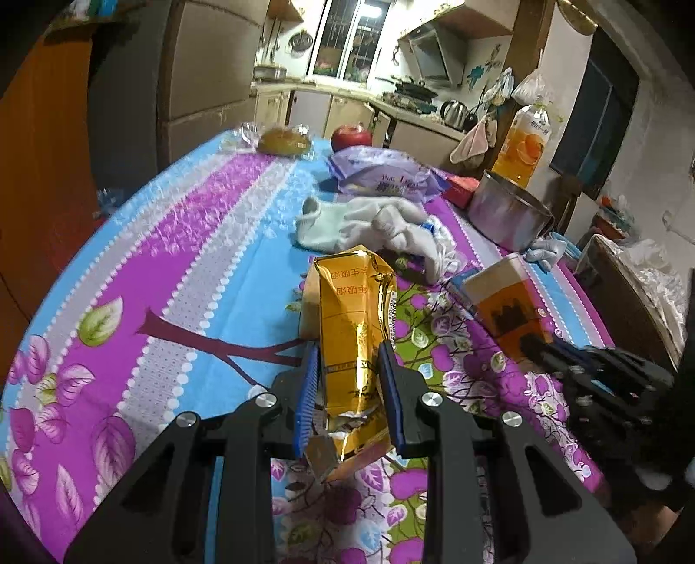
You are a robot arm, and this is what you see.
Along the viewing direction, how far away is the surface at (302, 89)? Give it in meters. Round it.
2.20 meters.
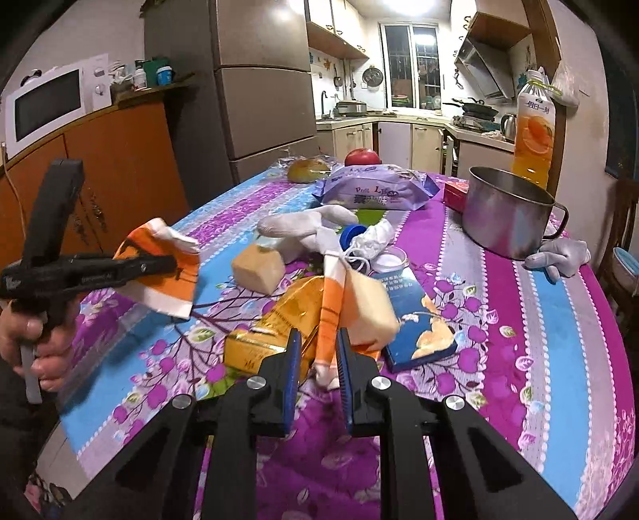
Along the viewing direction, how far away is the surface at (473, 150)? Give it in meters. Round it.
1.11 meters.
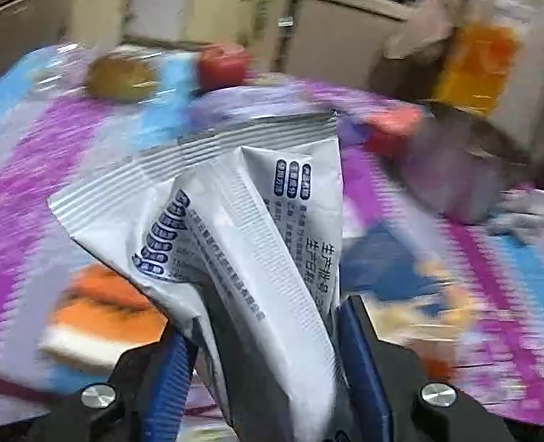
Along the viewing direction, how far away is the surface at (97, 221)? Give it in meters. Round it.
0.10 meters.
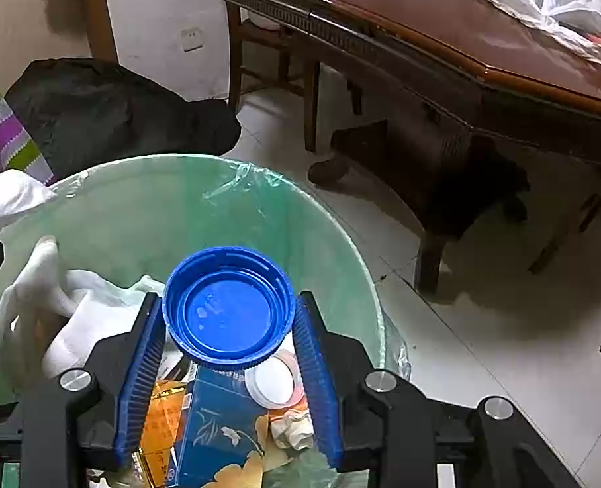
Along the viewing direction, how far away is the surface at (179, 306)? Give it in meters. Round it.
0.12 meters.
